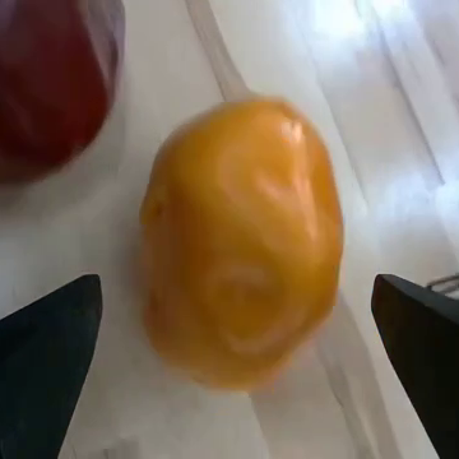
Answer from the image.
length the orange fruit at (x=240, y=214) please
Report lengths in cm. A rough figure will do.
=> That's around 8 centimeters.
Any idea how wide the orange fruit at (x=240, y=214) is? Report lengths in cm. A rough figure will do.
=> Something like 6 centimeters.
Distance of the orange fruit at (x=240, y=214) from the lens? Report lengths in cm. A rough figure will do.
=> The depth is 10 centimeters.
